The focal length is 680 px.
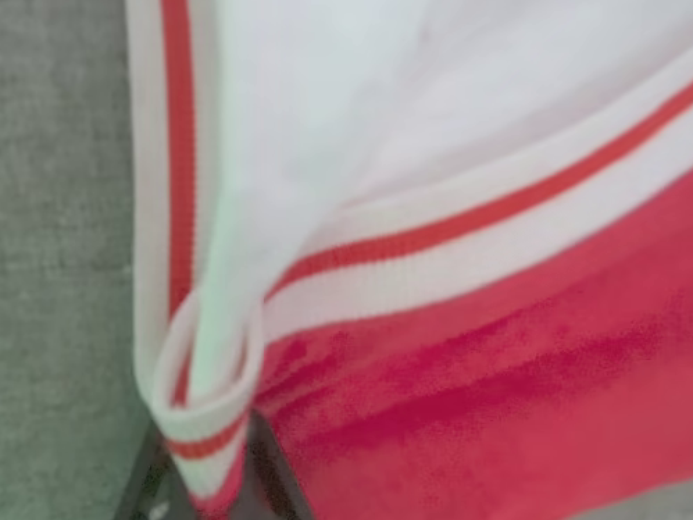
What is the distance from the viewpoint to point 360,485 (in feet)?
0.337

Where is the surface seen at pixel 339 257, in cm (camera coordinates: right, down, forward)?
(-0.1, 0.0, 10.0)

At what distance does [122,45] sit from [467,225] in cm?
5.6

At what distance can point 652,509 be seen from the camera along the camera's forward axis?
5.16 inches

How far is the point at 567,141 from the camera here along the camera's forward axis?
0.380ft

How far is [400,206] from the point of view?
0.105m

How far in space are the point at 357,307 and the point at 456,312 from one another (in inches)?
0.66

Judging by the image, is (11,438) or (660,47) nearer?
(11,438)

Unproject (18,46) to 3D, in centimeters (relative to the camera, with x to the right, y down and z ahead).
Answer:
(-4.2, -2.8, 8.4)

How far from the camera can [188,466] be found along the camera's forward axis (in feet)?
0.259

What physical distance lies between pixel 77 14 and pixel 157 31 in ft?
0.035

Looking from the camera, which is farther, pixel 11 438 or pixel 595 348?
pixel 595 348

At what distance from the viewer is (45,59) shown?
0.085m

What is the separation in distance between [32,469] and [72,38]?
0.193ft

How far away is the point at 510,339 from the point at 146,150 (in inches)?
2.53

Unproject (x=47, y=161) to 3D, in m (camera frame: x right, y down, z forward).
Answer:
(-0.039, -0.013, 0.086)

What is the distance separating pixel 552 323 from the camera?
0.118 metres

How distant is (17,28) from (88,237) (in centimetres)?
2.8

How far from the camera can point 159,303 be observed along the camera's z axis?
89 mm

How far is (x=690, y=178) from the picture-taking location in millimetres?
126
